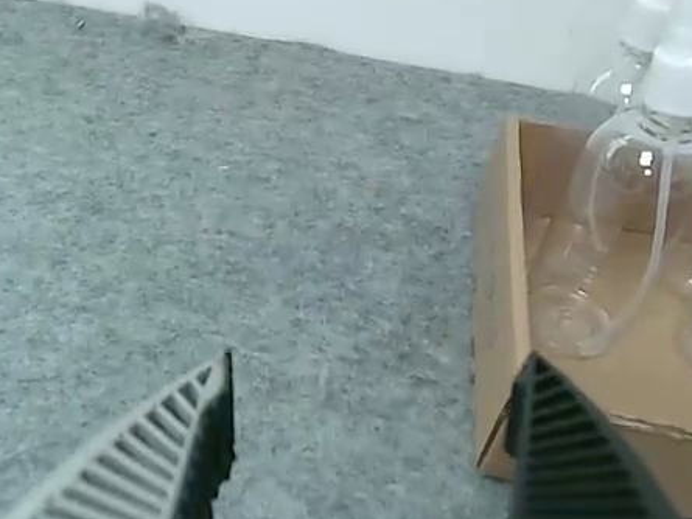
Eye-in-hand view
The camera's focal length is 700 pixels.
What's the camera depth reading for the surface at (339, 205)? Approx. 38.0 cm
Between the surface at (251, 411) and the surface at (339, 205), how far is it? Approx. 14.0 cm
Tell me how far into the scene the surface at (52, 17) sits, measured from the camera. Approx. 49.7 cm
The surface at (378, 8) — depth? Approx. 52.5 cm
Depth reading at the surface at (72, 496)? Approx. 8.8 cm
I need to know which is nearer the camera, the surface at (251, 411) or the surface at (364, 302). The surface at (251, 411)
Estimate the camera's range to the surface at (426, 376). Approx. 30.4 cm
